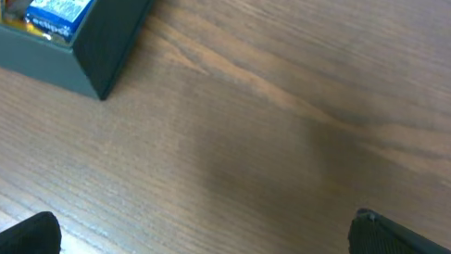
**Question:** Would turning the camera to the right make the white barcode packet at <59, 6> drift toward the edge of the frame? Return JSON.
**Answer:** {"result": "yes"}

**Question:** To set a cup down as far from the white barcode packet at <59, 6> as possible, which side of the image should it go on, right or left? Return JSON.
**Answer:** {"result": "right"}

